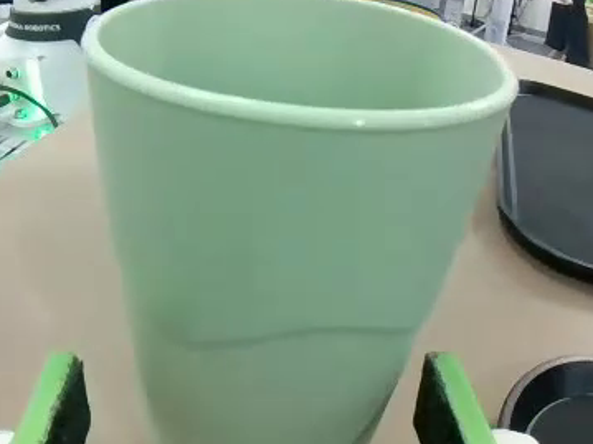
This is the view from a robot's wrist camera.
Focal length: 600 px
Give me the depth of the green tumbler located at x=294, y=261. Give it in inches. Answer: It's roughly 4in from the lens.
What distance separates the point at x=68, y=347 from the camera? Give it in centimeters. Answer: Close to 25cm.
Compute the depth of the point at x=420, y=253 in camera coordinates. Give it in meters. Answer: 0.10m, roughly.
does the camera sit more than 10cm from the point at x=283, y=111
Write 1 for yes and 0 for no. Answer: 0
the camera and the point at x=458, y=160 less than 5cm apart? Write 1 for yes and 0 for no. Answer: 0
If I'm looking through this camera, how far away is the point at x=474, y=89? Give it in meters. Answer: It's roughly 0.13m from the lens.
